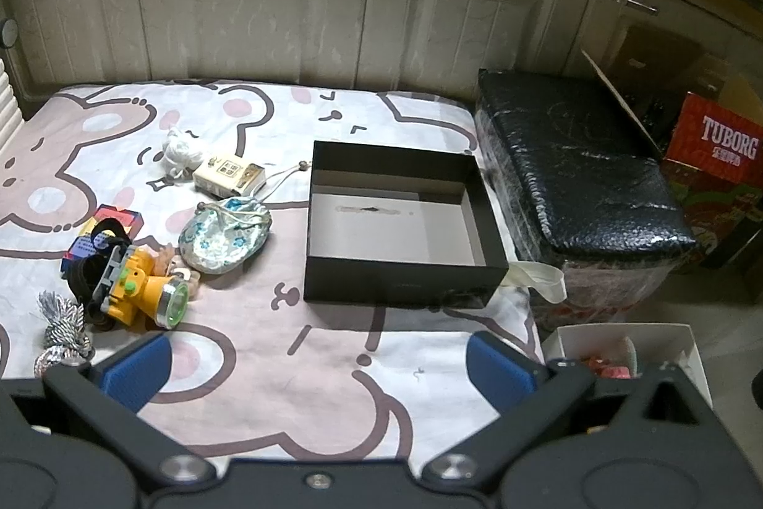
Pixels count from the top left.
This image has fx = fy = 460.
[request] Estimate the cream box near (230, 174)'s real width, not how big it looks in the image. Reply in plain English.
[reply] The cream box near (230, 174) has a width of 8.0 cm.
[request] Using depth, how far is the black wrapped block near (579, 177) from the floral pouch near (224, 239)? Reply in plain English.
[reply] A straight line from the black wrapped block to the floral pouch would be 39.2 cm long.
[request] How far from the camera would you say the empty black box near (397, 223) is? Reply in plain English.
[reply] Along the camera's viewing axis, the empty black box near (397, 223) is 48.9 cm out.
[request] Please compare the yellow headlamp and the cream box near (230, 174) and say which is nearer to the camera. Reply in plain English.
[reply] Comparing how far the yellow headlamp and the cream box near (230, 174) are from the camera, the nearer is the yellow headlamp.
